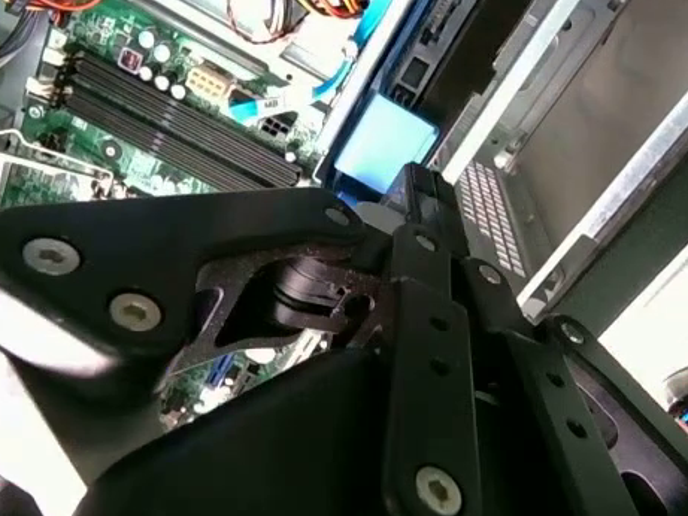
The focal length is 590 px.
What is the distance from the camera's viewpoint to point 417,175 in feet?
0.498

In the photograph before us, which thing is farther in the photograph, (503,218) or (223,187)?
(223,187)

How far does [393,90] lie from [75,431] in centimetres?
13.0

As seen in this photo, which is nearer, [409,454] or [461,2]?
[409,454]

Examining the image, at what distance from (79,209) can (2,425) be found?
0.097 ft

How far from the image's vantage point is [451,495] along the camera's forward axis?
65 millimetres

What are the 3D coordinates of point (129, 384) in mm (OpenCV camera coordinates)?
(-25, 15, 71)

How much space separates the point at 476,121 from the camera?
171 mm

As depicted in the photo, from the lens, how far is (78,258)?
0.249 ft

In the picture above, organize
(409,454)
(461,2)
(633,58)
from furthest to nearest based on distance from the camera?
(633,58), (461,2), (409,454)

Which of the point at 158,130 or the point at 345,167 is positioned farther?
the point at 158,130

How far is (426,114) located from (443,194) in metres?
0.034

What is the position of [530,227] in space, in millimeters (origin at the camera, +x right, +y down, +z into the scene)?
(82, -14, 256)

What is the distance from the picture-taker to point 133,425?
0.243 ft

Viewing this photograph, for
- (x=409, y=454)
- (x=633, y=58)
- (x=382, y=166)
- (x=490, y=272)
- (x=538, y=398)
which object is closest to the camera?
(x=409, y=454)

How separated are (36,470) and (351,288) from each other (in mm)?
59

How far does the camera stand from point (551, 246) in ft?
0.745

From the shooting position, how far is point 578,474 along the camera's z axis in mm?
75

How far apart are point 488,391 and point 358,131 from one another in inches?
3.78

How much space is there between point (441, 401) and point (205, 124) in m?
0.272

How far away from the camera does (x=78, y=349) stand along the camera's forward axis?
0.223 feet

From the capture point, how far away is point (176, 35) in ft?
0.999

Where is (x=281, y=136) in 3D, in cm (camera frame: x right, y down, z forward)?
(-3.3, -6.6, 32.0)
